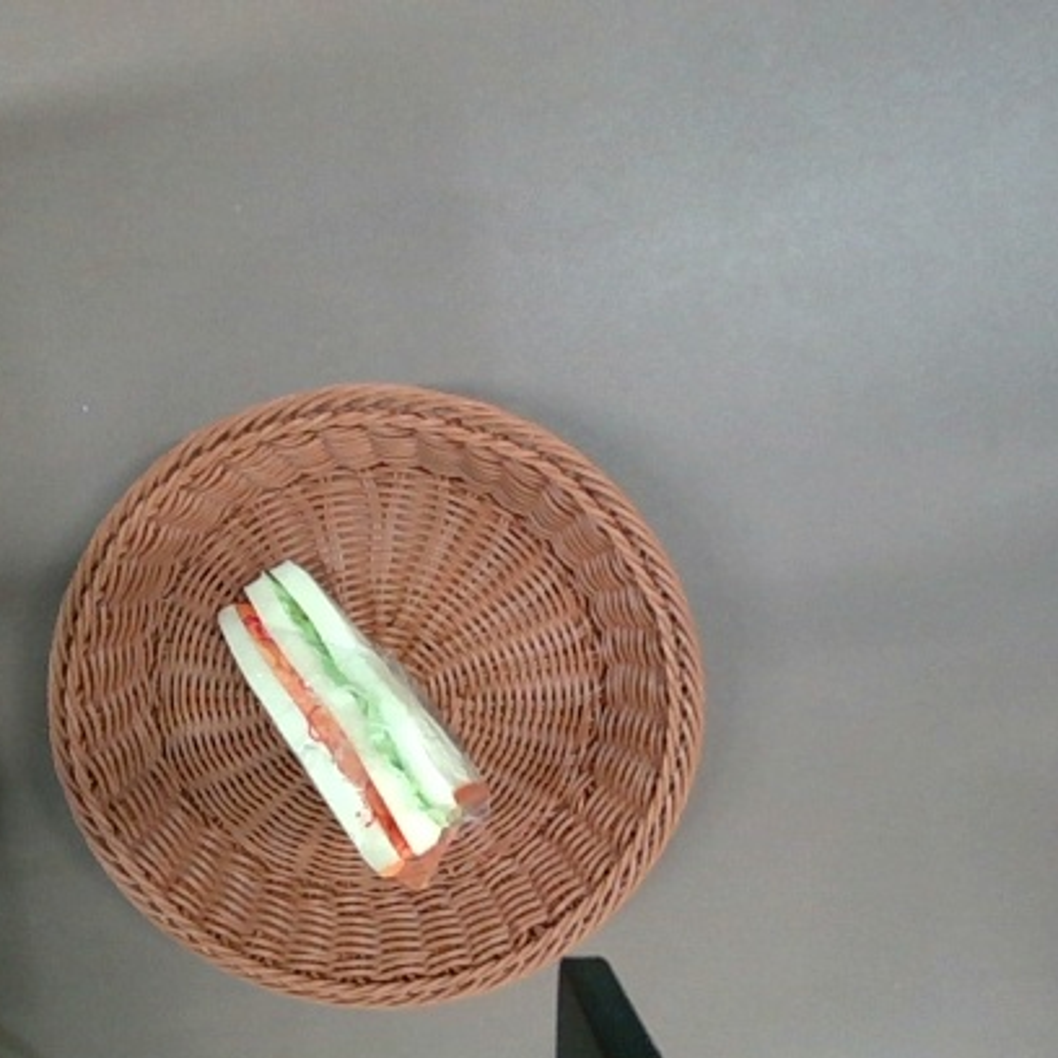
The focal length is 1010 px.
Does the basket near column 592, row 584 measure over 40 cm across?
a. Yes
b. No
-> b. No
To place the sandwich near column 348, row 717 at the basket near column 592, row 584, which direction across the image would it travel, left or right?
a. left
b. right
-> b. right
